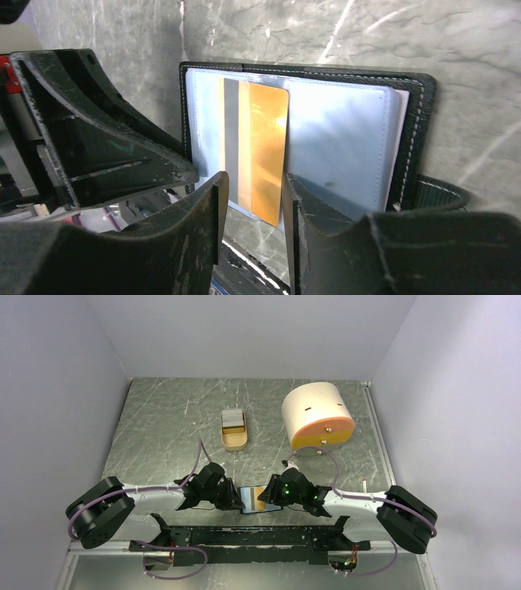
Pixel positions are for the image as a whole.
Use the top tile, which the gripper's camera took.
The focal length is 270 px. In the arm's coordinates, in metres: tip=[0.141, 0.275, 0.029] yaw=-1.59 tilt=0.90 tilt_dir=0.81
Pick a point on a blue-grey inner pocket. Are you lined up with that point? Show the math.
Blue-grey inner pocket: at (337, 132)
Spot straight below the gripper: (273, 171)
Gap right in the picture ~ 0.039 m
Gap up in the picture ~ 0.031 m
Picture right, in the arm's axes = (cos(yaw), sin(yaw)) = (cos(-1.59), sin(-1.59)) = (-0.019, -1.000)
Picture up, in the arm's axes = (-sin(yaw), cos(yaw)) = (1.000, -0.019)
Move = gap right * picture right + gap up * picture up = 0.039 * (-0.019, -1.000) + 0.031 * (1.000, -0.019) = (0.030, -0.040) m
New position = tip + move = (0.141, 0.275) + (0.030, -0.040) = (0.171, 0.235) m
Length of the move = sqrt(0.030**2 + (-0.040)**2) = 0.050 m
Lined up (within 0.02 m)? 0.050 >= 0.02, so no
